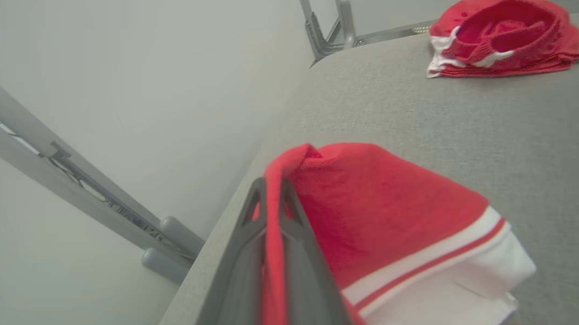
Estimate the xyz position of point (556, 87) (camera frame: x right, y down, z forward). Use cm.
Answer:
(28.7, -8.0, 28.7)

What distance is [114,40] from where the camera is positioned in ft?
1.50

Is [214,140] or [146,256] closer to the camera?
[146,256]

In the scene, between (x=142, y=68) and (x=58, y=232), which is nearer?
(x=58, y=232)

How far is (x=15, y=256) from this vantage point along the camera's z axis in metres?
0.35

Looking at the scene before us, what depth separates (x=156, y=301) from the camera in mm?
556

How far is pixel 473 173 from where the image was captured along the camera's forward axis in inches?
9.95

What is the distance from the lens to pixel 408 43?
0.45 meters

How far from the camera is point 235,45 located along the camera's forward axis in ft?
2.42

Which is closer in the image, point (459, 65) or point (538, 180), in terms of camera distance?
point (538, 180)

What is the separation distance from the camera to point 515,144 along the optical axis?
0.26 metres

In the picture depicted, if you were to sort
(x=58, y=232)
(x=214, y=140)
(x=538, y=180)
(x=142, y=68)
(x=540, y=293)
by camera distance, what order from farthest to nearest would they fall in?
(x=214, y=140)
(x=142, y=68)
(x=58, y=232)
(x=538, y=180)
(x=540, y=293)

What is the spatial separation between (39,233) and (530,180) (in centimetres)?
59.5

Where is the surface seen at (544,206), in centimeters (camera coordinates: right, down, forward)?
(19.8, 3.5, 21.4)

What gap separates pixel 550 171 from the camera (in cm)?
23.1

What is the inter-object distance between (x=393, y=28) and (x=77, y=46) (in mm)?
1086

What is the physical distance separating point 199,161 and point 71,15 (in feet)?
1.23

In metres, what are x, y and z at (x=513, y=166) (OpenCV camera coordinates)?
(0.198, 0.004, 0.244)

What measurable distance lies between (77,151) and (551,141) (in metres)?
0.61

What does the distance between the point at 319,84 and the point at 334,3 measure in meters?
0.78

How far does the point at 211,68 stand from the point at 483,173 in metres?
0.61

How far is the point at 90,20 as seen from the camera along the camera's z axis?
42.0 centimetres

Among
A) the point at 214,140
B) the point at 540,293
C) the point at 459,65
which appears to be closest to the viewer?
the point at 540,293
